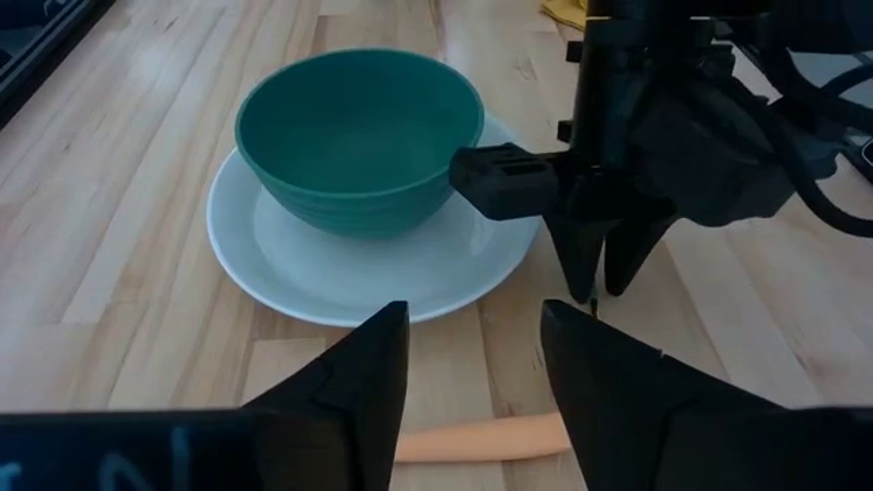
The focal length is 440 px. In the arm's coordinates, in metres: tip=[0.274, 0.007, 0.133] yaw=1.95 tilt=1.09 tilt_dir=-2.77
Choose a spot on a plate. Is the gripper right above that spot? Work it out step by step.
Plate: at (325, 277)
Spot straight below the gripper: (459, 484)
Gap right in the picture ≈ -0.082 m
Gap up in the picture ≈ 0.118 m
Picture right, in the arm's axes = (cos(yaw), sin(yaw)) = (cos(1.95), sin(1.95)) = (-0.370, 0.929)
Picture up, in the arm's axes = (-sin(yaw), cos(yaw)) = (-0.929, -0.370)
Move = gap right · picture right + gap up · picture up = -0.082 · (-0.370, 0.929) + 0.118 · (-0.929, -0.370) = (-0.079, -0.120) m
New position = tip + move = (0.274, 0.007) + (-0.079, -0.120) = (0.195, -0.113) m
Distance to move = √((-0.079)² + (-0.120)²) = 0.144 m
Lined up (within 0.02 m)? 0.144 ≥ 0.02, so no
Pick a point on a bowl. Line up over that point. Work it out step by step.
Bowl: at (356, 122)
Spot straight below the gripper: (459, 484)
Gap right in the picture ≈ -0.072 m
Gap up in the picture ≈ 0.231 m
Picture right, in the arm's axes = (cos(yaw), sin(yaw)) = (cos(1.95), sin(1.95)) = (-0.370, 0.929)
Picture up, in the arm's axes = (-sin(yaw), cos(yaw)) = (-0.929, -0.370)
Move = gap right · picture right + gap up · picture up = -0.072 · (-0.370, 0.929) + 0.231 · (-0.929, -0.370) = (-0.188, -0.152) m
New position = tip + move = (0.274, 0.007) + (-0.188, -0.152) = (0.086, -0.145) m
Distance to move = √((-0.188)² + (-0.152)²) = 0.242 m
Already lined up (within 0.02 m)? 0.242 ≥ 0.02, so no
